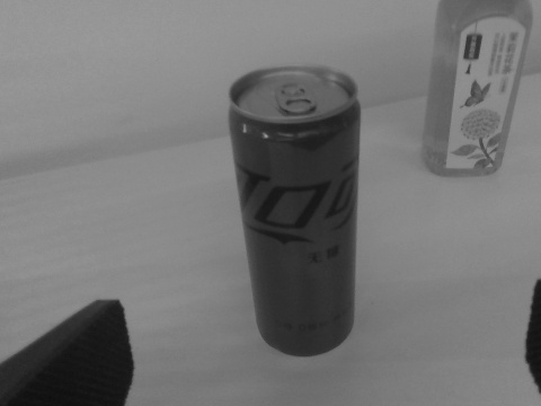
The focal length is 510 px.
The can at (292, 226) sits 22.1 cm from the camera.
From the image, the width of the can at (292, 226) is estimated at 5.3 cm.
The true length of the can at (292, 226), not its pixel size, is 14.8 cm.
